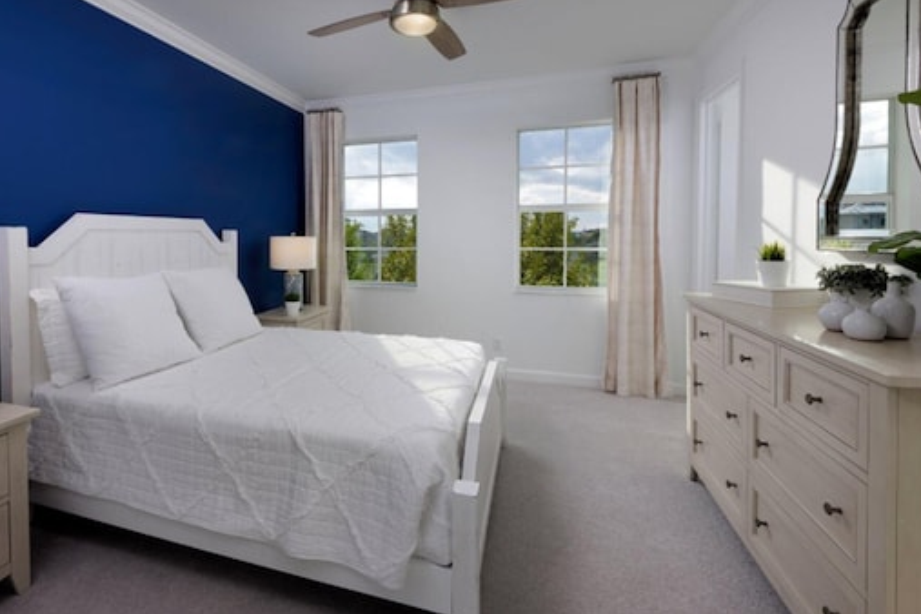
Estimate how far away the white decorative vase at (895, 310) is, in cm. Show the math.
Endpoints: (893, 281), (893, 339)
Real span: about 16.9 cm
Span in the image = 339 - 281 = 58 px
Focal length: about 490 px
Depth = focal length * real span / span in the image = 490 * 16.9 / 58 = 142.8 cm
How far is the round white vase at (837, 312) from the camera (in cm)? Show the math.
Endpoints: (843, 295), (825, 329)
Real span: about 12.0 cm
Span in the image = sqrt((843 - 825)^2 + (329 - 295)^2) = 38 px
Depth = focal length * real span / span in the image = 490 * 12.0 / 38 = 154.7 cm
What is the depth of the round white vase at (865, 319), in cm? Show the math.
Endpoints: (840, 325), (886, 325)
Real span: about 13.2 cm
Span in the image = 886 - 840 = 46 px
Depth = focal length * real span / span in the image = 490 * 13.2 / 46 = 140.6 cm
